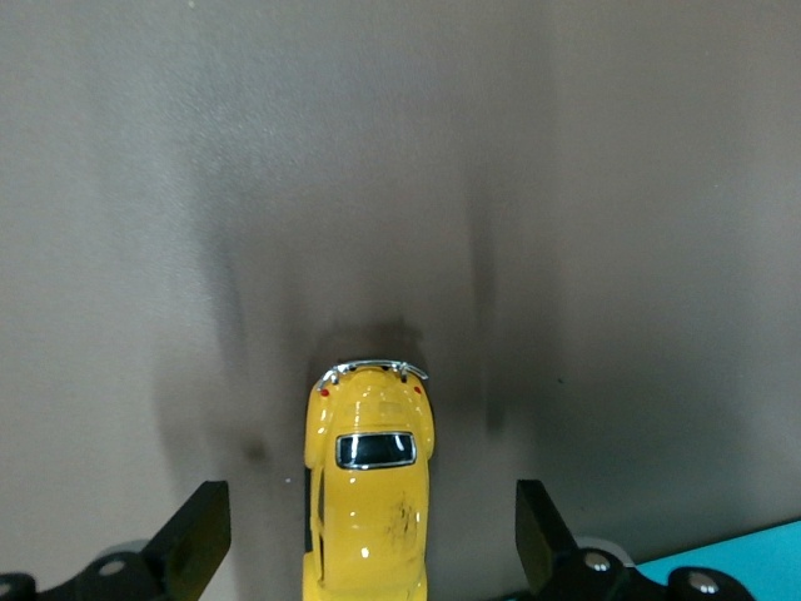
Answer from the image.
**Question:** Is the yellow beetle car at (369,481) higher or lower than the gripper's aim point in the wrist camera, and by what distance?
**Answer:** Offset is 0.4 inches up.

